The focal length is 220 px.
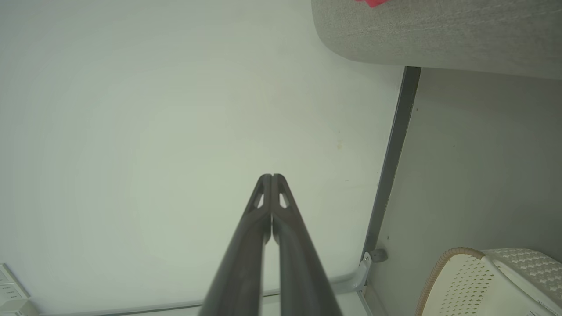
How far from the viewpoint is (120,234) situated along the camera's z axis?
0.643 metres

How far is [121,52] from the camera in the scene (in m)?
0.434

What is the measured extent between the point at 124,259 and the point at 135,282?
0.125 metres

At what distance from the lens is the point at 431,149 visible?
22.42 inches

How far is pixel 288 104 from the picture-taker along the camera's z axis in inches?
21.81

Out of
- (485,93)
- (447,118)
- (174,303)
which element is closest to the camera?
(485,93)

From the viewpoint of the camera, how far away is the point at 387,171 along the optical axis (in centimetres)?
71.1

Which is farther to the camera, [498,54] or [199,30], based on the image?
[199,30]

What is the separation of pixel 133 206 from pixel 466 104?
0.888 meters

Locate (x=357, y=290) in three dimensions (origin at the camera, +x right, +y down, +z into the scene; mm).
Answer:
(332, 506, 915)

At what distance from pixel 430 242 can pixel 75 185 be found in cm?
98.2

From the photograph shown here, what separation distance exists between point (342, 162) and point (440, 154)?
0.828ft

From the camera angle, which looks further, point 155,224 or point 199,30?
point 155,224

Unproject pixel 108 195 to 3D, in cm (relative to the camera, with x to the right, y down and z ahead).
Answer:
(-47.7, 6.1, 57.6)

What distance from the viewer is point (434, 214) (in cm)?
57.7

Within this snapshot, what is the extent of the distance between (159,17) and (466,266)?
0.773 m

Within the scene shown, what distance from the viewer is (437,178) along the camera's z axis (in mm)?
556

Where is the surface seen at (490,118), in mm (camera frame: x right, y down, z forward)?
(422, -112, 413)

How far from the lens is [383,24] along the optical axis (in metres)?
0.211

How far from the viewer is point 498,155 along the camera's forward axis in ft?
1.327

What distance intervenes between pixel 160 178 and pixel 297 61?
0.472 meters

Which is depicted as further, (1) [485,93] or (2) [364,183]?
(2) [364,183]

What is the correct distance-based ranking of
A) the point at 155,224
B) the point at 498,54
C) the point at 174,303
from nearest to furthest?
the point at 498,54
the point at 155,224
the point at 174,303
